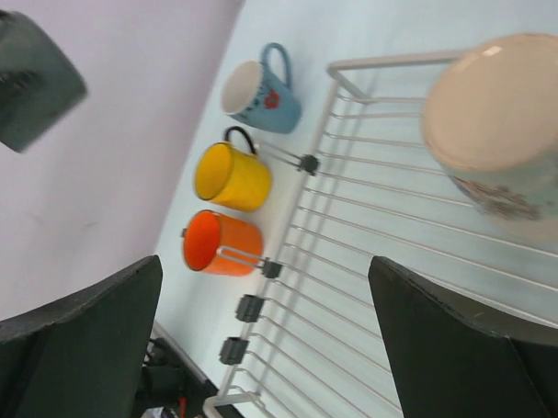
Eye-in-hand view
Query: What advance is still needed to bring the fingertips level with the blue cup (meters)?
Result: 0.336 m
Query: What advance is still needed to bring the fingertips level with the rack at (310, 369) (meters)?
Result: 0.052 m
Query: teleop check: sideways distance from claw to the rack (meters)?
Result: right by 0.052 m
Query: teleop check: sideways distance from claw to the blue cup (meters)?
Result: left by 0.013 m
